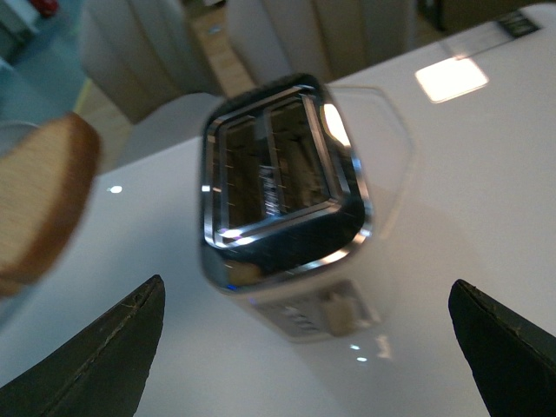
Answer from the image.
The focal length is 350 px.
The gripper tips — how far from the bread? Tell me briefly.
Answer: Estimated at 18.0 cm.
